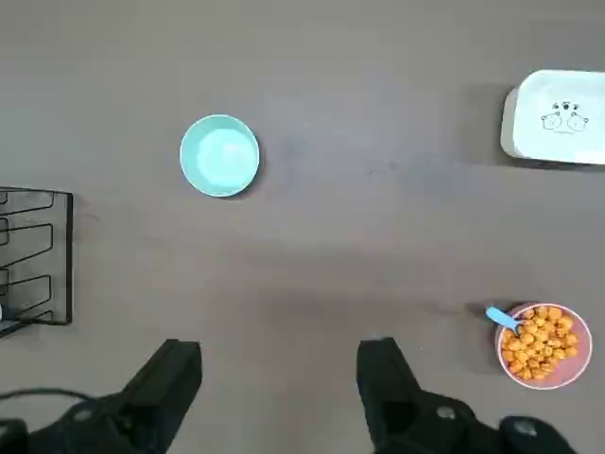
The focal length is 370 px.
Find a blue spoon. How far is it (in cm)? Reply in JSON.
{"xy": [494, 314], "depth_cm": 51.8}
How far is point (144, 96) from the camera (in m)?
0.579
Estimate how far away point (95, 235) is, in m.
0.610
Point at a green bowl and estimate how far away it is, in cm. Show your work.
Location: (219, 147)
Edges: (219, 114), (219, 196)
Size in the image = 196 − 114 = 82 px
Real size ≈ 12.1 cm
Depth = focal length × real size / size in the image = 370 × 12.1 / 82 = 54.6 cm
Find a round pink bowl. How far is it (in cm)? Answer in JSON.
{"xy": [570, 368], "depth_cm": 55.4}
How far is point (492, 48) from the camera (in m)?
0.549
